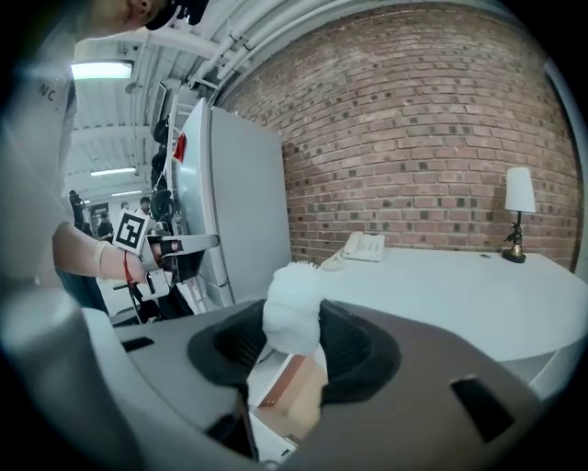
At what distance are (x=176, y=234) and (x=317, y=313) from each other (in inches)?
41.49

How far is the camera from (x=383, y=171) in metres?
0.589

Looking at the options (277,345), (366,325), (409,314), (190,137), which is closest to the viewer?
(366,325)

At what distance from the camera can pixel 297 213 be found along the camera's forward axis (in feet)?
3.138

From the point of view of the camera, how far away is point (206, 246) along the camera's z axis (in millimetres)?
237

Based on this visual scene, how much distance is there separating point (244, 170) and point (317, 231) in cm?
55.7

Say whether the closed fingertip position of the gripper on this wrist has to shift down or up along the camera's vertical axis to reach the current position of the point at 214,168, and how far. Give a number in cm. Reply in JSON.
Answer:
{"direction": "up", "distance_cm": 32.0}

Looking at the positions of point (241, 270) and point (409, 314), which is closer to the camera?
point (409, 314)

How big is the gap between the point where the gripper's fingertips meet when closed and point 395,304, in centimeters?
32.4

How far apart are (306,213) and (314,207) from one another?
0.076 metres

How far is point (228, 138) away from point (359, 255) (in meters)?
0.778

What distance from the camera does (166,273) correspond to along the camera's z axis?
7.76 inches

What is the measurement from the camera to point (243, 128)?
0.594 meters

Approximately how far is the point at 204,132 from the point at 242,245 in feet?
1.730

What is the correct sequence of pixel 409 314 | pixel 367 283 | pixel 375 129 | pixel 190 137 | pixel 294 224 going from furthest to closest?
pixel 294 224 > pixel 375 129 > pixel 190 137 > pixel 367 283 > pixel 409 314

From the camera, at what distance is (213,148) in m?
0.486

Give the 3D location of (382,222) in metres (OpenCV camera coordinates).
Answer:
(0.466, -0.058, 0.644)

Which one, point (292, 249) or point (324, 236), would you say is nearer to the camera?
point (324, 236)

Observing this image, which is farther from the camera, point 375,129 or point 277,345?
point 375,129

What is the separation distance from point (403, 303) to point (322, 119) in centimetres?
97.7

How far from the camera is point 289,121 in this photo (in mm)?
831

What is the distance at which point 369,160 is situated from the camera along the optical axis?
615 millimetres

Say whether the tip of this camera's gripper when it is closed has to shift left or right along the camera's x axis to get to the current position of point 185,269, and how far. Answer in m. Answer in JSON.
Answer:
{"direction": "left", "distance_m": 0.215}

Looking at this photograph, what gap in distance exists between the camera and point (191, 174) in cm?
51.0

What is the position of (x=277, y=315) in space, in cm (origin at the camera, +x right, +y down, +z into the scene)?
(-1.1, 6.2, 9.5)

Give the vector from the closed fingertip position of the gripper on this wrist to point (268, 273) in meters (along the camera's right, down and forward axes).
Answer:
(-0.133, 0.184, 0.685)

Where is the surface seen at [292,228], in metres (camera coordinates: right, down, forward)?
(0.000, -0.034, 1.003)
